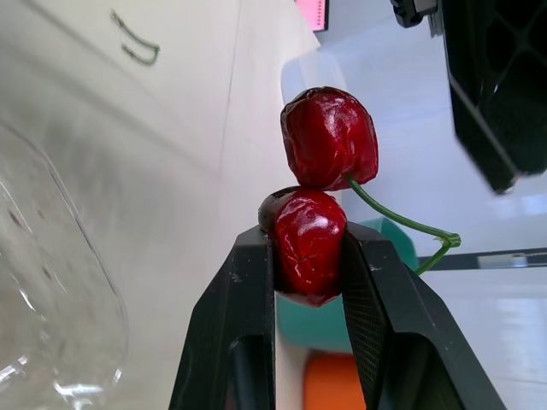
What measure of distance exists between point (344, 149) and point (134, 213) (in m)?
0.232

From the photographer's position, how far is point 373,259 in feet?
0.237

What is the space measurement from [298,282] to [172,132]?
0.925 feet

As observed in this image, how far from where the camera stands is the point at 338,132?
0.290 feet

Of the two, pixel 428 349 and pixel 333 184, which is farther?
pixel 333 184

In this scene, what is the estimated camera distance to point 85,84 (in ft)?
0.835

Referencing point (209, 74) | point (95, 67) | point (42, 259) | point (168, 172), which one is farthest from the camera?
point (209, 74)

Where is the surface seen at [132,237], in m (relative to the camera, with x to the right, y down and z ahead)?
(-0.116, 0.025, 0.271)

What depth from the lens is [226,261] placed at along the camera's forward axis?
0.074 m

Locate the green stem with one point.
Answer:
(404, 221)

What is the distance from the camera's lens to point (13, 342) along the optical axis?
0.194 meters

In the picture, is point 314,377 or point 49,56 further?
point 314,377

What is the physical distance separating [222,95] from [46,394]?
335 mm

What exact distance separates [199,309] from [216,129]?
1.138 ft

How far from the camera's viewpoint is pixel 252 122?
18.24 inches

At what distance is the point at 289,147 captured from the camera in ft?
0.320

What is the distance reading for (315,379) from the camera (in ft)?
1.463

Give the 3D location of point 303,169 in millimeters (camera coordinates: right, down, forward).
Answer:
(8, -10, 95)
